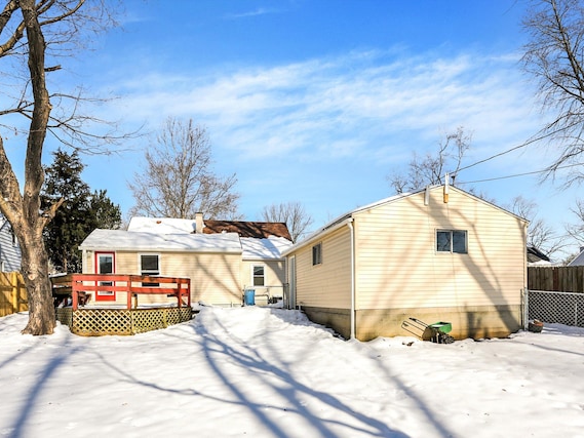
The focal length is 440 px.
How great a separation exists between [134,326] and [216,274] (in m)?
7.58

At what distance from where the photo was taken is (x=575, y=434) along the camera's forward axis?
184 inches

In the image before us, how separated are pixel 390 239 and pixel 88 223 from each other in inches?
916

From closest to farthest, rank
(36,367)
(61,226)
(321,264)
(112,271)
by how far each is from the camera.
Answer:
1. (36,367)
2. (321,264)
3. (112,271)
4. (61,226)

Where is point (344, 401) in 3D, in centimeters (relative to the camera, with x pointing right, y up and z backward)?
(72, -252, -601)

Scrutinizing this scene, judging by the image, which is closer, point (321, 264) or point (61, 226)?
point (321, 264)

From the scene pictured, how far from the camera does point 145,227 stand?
26.5 m

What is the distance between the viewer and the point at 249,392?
6409mm

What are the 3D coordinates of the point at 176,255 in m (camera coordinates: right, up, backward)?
(-5.16, -1.65, -19.36)

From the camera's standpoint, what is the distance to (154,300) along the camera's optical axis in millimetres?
18842

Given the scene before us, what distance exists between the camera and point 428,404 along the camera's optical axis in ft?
19.1

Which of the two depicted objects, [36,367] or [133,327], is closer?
[36,367]

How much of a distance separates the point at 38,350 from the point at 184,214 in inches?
961

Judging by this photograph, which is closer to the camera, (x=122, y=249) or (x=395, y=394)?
(x=395, y=394)

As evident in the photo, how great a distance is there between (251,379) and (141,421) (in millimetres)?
2480

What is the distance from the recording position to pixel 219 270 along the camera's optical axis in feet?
65.0

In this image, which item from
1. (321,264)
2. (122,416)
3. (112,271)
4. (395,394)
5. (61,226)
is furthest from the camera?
(61,226)

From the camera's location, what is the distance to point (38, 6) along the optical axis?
1087cm

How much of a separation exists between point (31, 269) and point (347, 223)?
27.4 feet

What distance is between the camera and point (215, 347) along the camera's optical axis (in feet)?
34.1

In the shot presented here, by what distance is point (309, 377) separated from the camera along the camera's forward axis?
748 cm

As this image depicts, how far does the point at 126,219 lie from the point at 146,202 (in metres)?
8.37

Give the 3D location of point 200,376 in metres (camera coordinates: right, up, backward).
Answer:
(-1.55, -2.68, -7.38)
